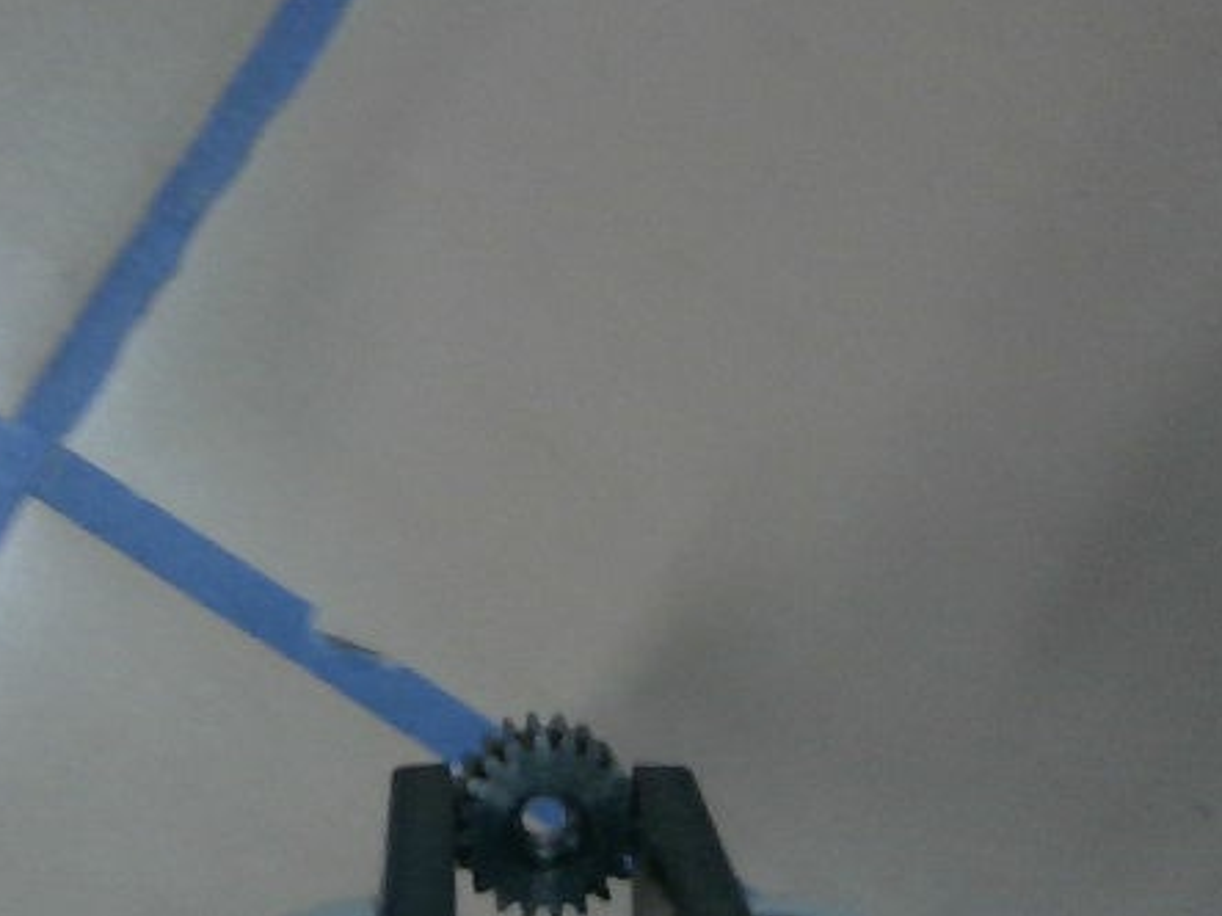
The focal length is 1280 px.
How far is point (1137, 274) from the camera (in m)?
0.219
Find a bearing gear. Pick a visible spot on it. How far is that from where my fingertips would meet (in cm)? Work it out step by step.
Where the fingertips would meet: at (541, 848), depth ≈ 16.0 cm
Bearing gear: at (542, 798), depth ≈ 14.7 cm
Ahead = object depth - fingertip depth = 14.7 - 16.0 = -1.3 cm
Right of the fingertips ≈ -0.1 cm
Down from the fingertips ≈ -1.0 cm
Total distance = √(ahead² + right² + down²) = √((-1.3)² + (-0.1)² + (-1.0)²) = 1.6 cm
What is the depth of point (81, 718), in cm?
21.6
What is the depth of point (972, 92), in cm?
21.8
